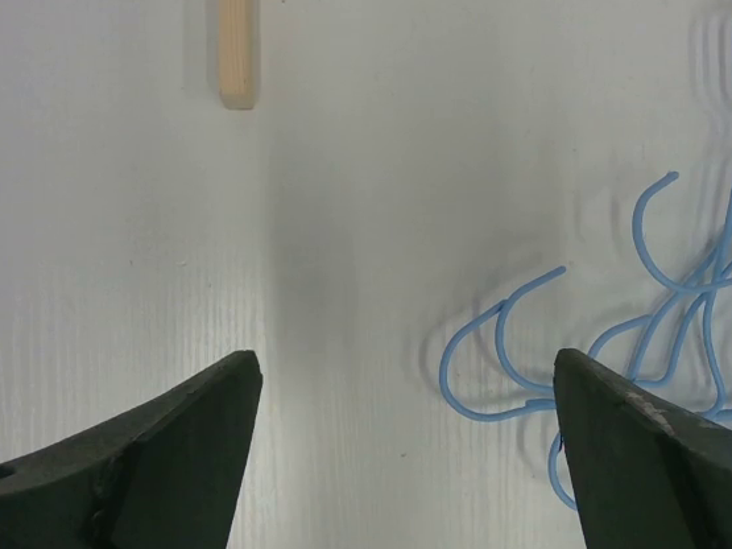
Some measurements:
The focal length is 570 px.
Pixel [20, 465] sits 8 cm from the camera.
Pixel [443, 378] sits 28 cm from the camera.
Pixel [558, 118] sits 29 cm from the camera.
